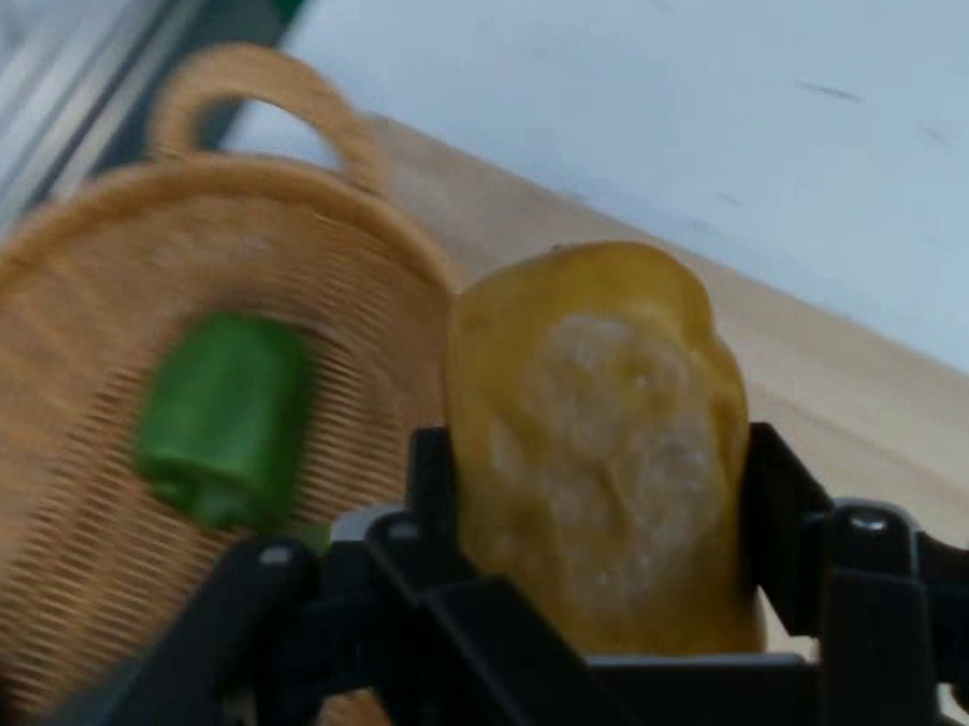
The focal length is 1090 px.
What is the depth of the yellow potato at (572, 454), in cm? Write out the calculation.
True span ≈ 4.3 cm
Edge pixels: (457, 463), (746, 441)
Apparent span = √((746 - 457)² + (463 - 441)²) = 290 px
Distance from the camera = focal length · true span / apparent span = 1090 · 4.3 / 290 = 16.2 cm
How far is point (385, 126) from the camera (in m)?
0.55
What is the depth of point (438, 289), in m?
0.46
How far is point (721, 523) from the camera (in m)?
0.16
